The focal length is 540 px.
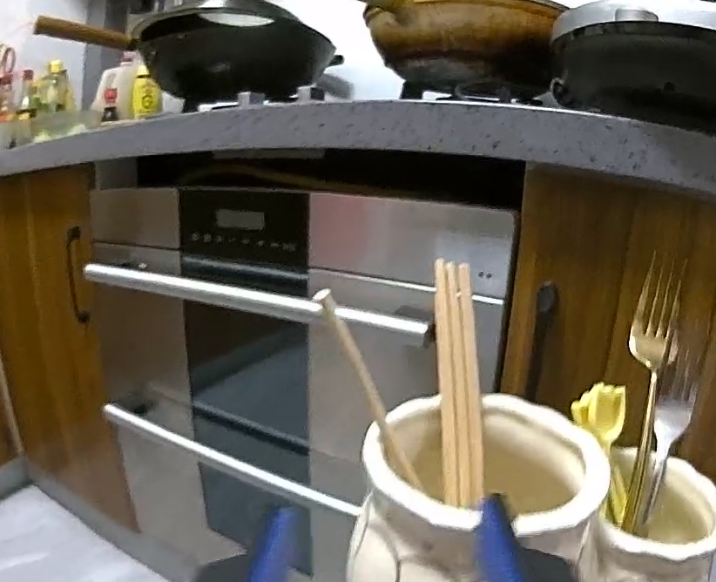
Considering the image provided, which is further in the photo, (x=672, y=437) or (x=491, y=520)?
(x=672, y=437)

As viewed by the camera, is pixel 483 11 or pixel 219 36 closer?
pixel 483 11

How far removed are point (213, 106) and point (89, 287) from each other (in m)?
0.389

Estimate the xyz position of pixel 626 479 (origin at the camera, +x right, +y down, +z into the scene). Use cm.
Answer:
(13.0, 8.7, 22.3)

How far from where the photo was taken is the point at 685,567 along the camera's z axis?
15.9 centimetres

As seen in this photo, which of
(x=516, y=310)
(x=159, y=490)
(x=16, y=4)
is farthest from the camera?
(x=16, y=4)

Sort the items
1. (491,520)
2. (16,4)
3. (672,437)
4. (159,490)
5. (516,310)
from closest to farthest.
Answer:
(491,520)
(672,437)
(516,310)
(159,490)
(16,4)

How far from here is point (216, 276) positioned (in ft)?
1.969

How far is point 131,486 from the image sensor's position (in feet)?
2.674

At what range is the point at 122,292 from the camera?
697mm

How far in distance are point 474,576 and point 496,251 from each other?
0.329 metres

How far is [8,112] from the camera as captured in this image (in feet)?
3.765

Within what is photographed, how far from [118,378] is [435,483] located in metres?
0.677

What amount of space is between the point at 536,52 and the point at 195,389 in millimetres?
601

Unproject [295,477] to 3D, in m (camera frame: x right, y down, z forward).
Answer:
(-0.076, 0.219, 0.608)

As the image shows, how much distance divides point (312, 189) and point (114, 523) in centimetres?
77.6

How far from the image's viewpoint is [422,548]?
14.6 cm

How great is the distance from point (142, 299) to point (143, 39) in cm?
45.2

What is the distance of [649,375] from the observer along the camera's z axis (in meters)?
0.389

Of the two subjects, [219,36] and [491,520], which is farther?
[219,36]

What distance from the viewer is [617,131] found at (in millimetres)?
344

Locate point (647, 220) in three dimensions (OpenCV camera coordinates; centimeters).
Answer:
(22.0, -6.2, 37.0)

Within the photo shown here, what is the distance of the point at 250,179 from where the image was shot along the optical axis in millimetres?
569
